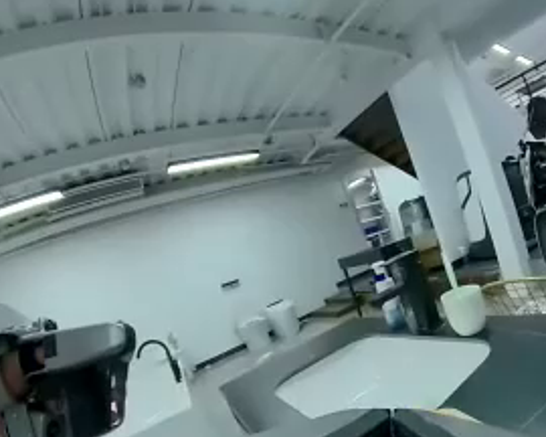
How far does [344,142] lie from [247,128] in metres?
2.056

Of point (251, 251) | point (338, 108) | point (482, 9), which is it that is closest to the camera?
point (482, 9)

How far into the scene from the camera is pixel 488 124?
2270 mm

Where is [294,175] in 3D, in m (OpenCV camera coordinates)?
(0.358, -0.774, 5.558)

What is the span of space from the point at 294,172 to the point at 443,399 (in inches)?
204.88

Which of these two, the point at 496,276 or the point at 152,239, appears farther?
the point at 152,239

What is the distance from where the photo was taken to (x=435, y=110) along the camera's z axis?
3.027 metres

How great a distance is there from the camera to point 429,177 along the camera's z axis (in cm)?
314.5

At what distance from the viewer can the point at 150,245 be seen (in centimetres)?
479.1

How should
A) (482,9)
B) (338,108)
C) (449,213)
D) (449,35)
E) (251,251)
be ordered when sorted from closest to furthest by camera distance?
(482,9)
(449,35)
(449,213)
(338,108)
(251,251)

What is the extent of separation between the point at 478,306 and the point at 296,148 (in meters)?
4.789

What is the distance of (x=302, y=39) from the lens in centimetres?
240.0

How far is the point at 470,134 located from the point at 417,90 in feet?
3.679

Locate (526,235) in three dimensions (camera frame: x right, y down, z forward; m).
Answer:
(2.440, 0.103, 2.284)

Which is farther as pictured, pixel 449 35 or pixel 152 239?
pixel 152 239

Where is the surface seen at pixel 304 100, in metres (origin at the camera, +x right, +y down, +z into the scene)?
(0.334, -1.493, 3.853)

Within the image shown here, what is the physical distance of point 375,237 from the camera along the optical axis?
16.997ft

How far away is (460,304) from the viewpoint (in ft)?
1.495

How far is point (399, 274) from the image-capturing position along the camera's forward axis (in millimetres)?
628

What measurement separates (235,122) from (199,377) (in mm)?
3394

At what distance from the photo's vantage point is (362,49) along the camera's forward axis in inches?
104.43

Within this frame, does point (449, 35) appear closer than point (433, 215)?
Yes

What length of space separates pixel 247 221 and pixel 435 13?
3950 mm
